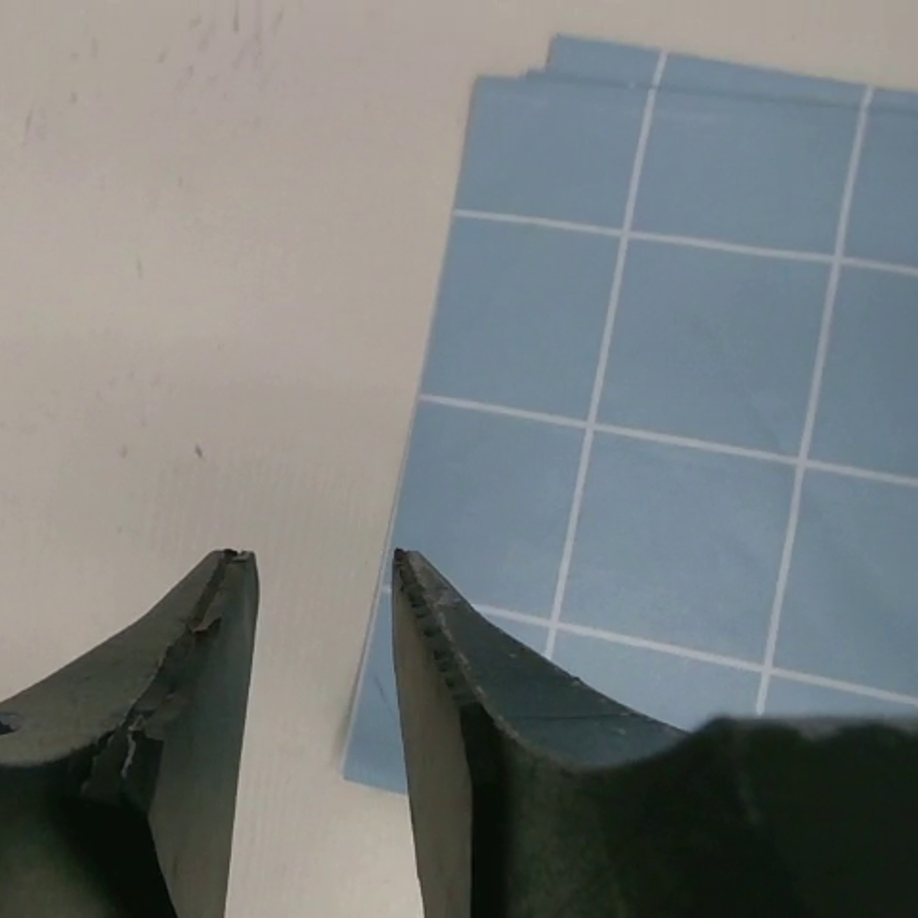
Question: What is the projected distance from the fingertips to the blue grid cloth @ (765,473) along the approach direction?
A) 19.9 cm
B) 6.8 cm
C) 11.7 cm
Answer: C)

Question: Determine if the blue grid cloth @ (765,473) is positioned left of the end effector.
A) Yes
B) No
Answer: B)

